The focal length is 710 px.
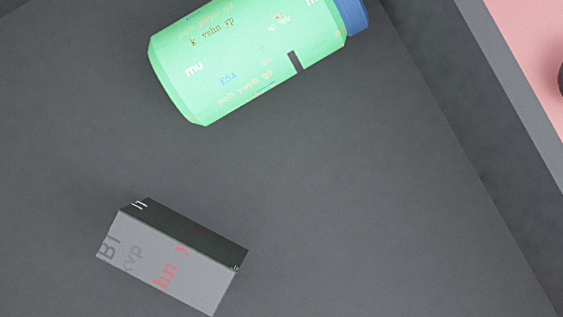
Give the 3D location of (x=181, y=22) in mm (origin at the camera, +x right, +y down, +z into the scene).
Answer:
(-58, -79, 415)

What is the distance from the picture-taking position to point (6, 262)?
0.48m

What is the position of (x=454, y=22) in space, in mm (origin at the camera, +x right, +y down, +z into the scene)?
(76, -60, 307)

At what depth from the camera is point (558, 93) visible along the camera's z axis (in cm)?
45.5

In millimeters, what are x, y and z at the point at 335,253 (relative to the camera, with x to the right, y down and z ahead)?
(36, 63, 464)

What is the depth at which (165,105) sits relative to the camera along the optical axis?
1.527ft

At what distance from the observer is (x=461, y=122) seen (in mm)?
414

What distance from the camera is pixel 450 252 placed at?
1.511ft

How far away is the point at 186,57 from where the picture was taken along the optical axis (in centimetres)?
40.1

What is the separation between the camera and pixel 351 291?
46.5 centimetres

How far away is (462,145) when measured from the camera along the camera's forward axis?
0.45 metres

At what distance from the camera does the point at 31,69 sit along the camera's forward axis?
469 mm

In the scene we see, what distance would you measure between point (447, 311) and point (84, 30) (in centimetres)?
30.1
